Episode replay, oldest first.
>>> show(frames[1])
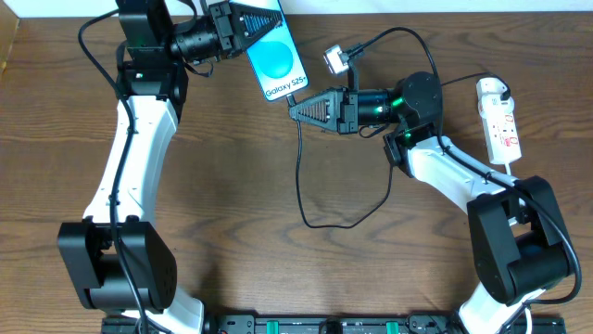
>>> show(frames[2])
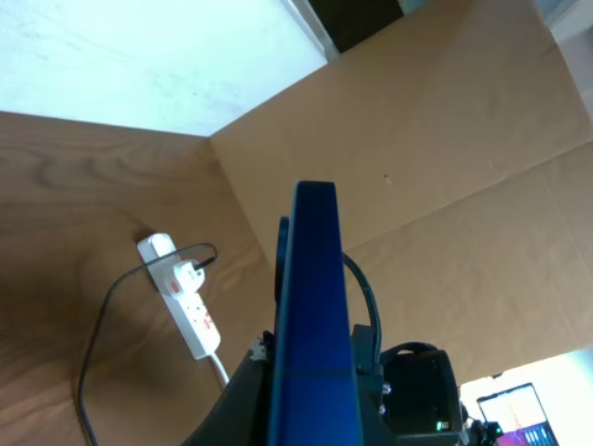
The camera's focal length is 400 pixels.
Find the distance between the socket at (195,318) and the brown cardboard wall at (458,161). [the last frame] It comes to 0.623 meters.
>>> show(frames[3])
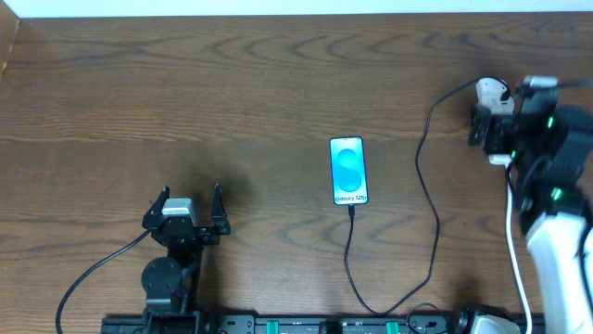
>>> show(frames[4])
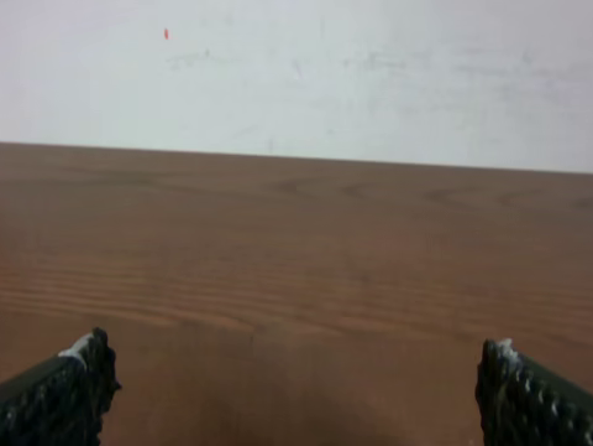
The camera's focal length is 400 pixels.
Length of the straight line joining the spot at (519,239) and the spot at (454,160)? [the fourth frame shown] It comes to 0.204 meters.
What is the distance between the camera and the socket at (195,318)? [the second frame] Around 0.634 meters.
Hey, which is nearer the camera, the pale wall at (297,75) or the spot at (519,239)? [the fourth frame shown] Should be the spot at (519,239).
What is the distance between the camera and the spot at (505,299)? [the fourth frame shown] That's 0.362 meters.
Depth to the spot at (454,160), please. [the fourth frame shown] I'd estimate 0.613 meters.
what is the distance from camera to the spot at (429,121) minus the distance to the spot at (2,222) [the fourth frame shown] 0.144 meters more distance.
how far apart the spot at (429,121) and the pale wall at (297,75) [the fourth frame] That's roughly 0.204 meters.
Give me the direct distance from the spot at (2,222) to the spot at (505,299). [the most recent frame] About 0.525 meters.
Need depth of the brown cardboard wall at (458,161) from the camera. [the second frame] Depth: 0.858 meters.
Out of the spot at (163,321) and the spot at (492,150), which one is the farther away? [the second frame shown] Farther: the spot at (492,150)
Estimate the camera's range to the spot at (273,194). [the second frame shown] 1.007 meters or so.
